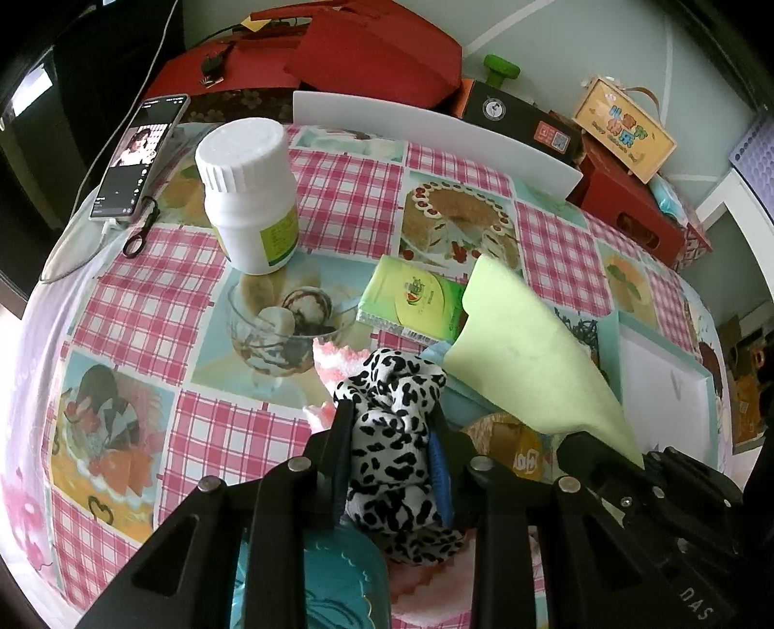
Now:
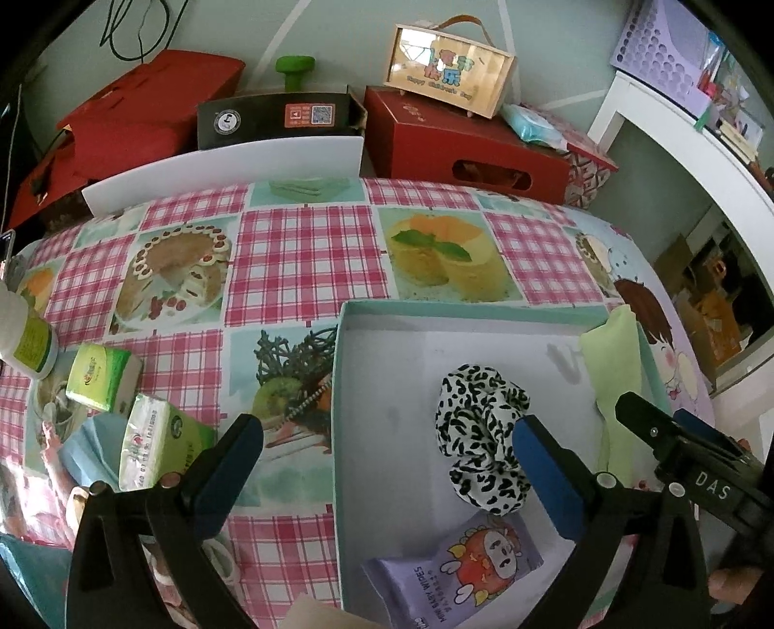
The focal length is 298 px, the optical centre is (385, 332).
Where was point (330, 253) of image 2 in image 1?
[579, 265]
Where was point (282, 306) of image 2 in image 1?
[562, 293]
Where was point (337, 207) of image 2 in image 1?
[574, 228]
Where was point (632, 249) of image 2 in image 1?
[710, 322]
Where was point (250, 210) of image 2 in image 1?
[519, 201]
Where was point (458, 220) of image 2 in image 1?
[633, 267]
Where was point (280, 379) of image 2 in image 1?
hidden
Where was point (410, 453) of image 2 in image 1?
[624, 413]
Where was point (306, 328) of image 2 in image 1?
[578, 315]
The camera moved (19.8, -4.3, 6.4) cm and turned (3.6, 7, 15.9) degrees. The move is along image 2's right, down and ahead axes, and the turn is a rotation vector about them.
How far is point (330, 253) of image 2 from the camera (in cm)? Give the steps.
Match in image 1: (579, 265)
Lens distortion: too large to triangulate
Depth ≈ 23.5 cm
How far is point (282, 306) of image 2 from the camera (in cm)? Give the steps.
Match in image 1: (562, 293)
Lens distortion: too large to triangulate
Depth ≈ 20.3 cm
